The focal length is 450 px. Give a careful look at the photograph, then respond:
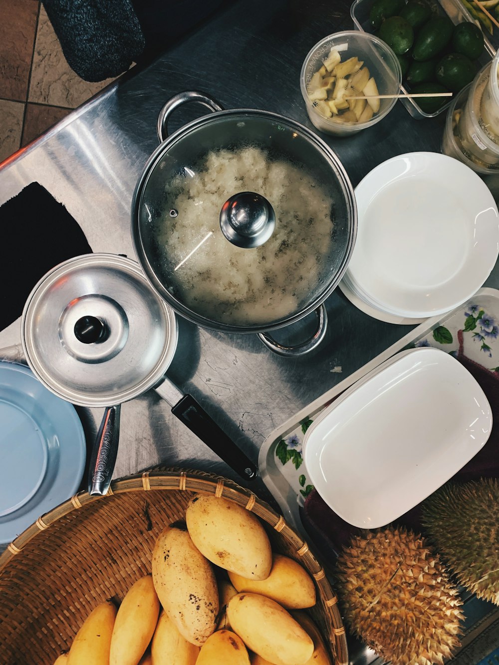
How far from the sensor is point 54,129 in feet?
2.94

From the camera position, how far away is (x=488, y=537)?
2.70ft

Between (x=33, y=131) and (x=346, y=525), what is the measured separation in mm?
1530

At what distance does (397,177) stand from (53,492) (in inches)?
35.7

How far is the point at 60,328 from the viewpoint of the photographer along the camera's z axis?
30.5 inches

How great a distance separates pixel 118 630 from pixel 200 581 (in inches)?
6.4

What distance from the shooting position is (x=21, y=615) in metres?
0.84

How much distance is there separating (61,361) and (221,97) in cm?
61

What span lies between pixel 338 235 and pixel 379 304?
0.25m

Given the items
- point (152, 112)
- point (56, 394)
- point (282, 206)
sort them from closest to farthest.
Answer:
1. point (282, 206)
2. point (56, 394)
3. point (152, 112)

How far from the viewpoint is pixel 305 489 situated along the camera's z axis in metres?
0.99

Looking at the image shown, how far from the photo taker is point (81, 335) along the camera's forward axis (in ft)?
2.40

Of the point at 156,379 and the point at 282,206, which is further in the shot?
the point at 156,379

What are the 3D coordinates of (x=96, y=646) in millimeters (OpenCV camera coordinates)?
(-263, 539, 777)

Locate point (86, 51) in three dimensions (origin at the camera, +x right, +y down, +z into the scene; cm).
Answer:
(-29, -50, 81)

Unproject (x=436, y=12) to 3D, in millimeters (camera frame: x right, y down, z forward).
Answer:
(363, -621, 879)

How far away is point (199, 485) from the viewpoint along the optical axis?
771 mm

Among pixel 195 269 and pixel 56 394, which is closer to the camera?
pixel 195 269

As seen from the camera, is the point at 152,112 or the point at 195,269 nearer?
the point at 195,269

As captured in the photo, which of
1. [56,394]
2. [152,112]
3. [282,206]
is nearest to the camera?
[282,206]

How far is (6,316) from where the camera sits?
0.92 m

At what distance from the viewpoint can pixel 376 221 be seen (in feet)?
2.83

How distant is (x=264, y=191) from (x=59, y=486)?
69cm
